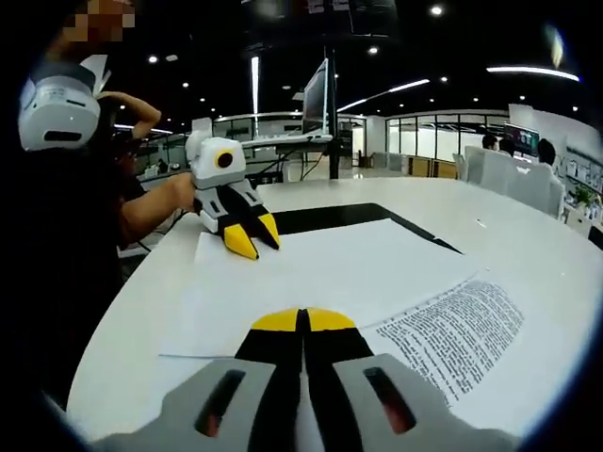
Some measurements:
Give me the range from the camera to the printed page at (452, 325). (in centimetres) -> Estimated at 9.1 cm.
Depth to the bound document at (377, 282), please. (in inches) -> The bound document at (377, 282) sits about 6.6 in away.
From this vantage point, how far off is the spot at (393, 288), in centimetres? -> The spot at (393, 288) sits about 15.7 cm away.
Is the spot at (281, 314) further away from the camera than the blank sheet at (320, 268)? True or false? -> false
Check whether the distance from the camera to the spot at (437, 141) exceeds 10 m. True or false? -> false
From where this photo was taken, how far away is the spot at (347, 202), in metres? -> I'd say 0.422 m.
